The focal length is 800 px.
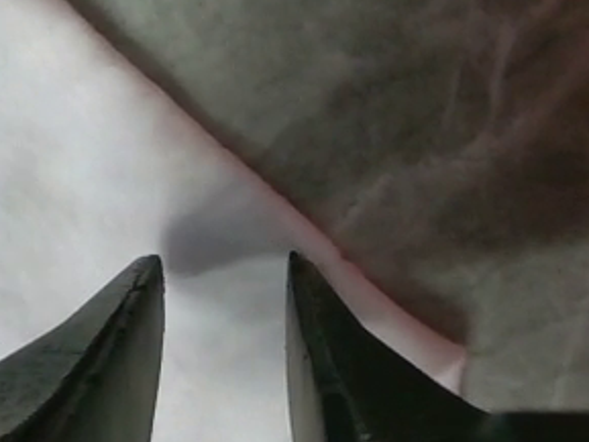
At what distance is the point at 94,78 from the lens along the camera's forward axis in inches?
5.43

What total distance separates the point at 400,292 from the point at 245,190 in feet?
0.119

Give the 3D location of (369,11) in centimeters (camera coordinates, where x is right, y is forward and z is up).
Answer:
(1.2, 13.0, 3.4)

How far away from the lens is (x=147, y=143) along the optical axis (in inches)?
5.66

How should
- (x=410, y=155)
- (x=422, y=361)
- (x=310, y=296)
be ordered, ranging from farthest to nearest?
1. (x=422, y=361)
2. (x=410, y=155)
3. (x=310, y=296)

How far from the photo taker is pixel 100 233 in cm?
15.4

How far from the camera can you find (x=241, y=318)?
0.162 meters

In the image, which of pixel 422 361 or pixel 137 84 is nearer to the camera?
pixel 137 84

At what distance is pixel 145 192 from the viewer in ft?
0.488

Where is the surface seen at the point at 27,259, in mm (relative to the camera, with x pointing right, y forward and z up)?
(-53, 158, -8)

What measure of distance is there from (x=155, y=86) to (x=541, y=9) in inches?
2.57

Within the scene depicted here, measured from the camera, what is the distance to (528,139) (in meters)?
0.140

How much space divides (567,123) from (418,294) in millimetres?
43

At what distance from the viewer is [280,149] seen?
0.469ft

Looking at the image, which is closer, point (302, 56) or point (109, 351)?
point (109, 351)

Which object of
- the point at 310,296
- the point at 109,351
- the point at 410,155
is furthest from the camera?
the point at 410,155

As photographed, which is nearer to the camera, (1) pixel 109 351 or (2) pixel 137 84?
(1) pixel 109 351

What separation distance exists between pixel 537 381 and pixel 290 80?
0.263 ft

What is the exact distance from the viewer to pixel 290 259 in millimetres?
148

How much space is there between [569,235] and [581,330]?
22 millimetres

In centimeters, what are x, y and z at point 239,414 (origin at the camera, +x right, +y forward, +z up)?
(-1.2, 17.5, -4.2)

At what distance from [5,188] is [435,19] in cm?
8.5

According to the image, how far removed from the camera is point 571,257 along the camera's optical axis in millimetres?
151
